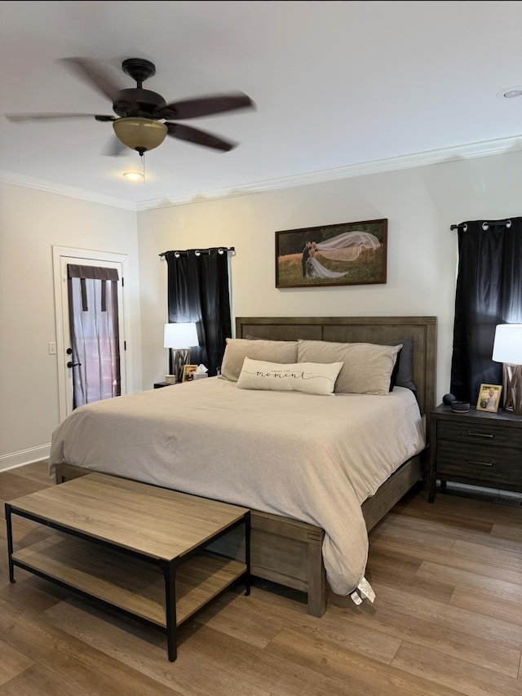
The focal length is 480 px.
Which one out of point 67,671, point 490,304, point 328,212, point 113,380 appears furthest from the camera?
point 113,380

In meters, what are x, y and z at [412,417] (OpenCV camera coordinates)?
(1.12, 0.51, 3.55)

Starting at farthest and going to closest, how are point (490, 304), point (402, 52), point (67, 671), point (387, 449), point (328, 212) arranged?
point (328, 212), point (490, 304), point (387, 449), point (402, 52), point (67, 671)

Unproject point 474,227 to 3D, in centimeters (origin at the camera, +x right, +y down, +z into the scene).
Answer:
(164, -93, 367)

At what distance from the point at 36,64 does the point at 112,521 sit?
2286mm

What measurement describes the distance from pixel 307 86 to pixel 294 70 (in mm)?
194

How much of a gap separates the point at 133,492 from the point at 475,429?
235cm

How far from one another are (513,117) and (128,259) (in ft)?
13.2

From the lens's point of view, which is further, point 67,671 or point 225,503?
point 225,503

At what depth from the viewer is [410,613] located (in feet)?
7.48

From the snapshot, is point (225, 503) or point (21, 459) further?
point (21, 459)

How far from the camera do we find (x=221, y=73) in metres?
2.52

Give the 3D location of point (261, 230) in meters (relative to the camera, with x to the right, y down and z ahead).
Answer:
(0.00, -1.17, 4.77)

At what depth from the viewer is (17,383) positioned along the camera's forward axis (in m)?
4.43

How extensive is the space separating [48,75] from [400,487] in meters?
3.21

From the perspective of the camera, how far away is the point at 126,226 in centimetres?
553

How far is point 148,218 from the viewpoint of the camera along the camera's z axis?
555 cm

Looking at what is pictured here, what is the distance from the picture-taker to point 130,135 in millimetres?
2416

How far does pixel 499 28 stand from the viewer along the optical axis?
212 cm

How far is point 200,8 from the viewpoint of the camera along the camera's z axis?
195cm

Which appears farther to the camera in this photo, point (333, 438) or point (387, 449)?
point (387, 449)

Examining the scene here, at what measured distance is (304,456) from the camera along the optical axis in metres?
2.27

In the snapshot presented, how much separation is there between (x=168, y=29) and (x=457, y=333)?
2882mm
